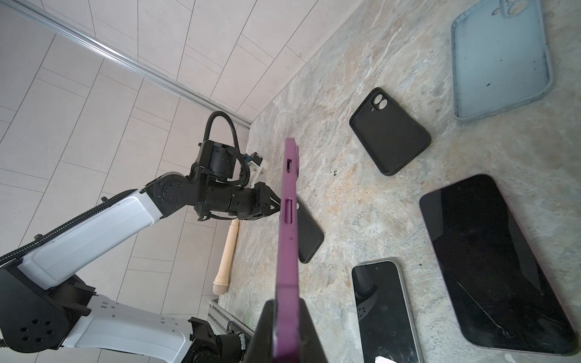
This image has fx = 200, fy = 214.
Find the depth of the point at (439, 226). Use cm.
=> About 23.1 centimetres.
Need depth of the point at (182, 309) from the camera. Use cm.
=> About 72.3 centimetres.
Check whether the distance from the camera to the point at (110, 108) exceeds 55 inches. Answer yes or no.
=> No.
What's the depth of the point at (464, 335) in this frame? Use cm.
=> About 19.3 centimetres.
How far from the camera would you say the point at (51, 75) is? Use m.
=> About 0.624 metres.
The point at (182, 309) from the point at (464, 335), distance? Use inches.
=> About 30.9 inches.
